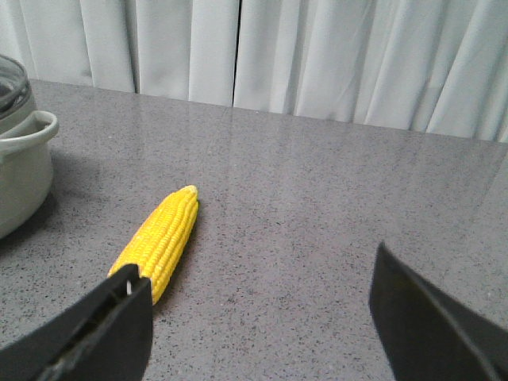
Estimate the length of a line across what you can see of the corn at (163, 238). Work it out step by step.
Physical size ≈ 4.7 cm
Opposite edges: (142, 225), (182, 250)
Apparent size = √((182 - 142)² + (250 - 225)²) = 47 px
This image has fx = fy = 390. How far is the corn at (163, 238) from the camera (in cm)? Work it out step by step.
Depth = focal length × physical size / apparent size = 390 × 4.7 / 47 = 39.0 cm
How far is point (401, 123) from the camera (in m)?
0.78
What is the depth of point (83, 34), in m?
0.75
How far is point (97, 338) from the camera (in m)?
0.08
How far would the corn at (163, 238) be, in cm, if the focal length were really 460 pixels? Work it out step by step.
Depth = focal length × physical size / apparent size = 460 × 4.7 / 47 = 46.0 cm
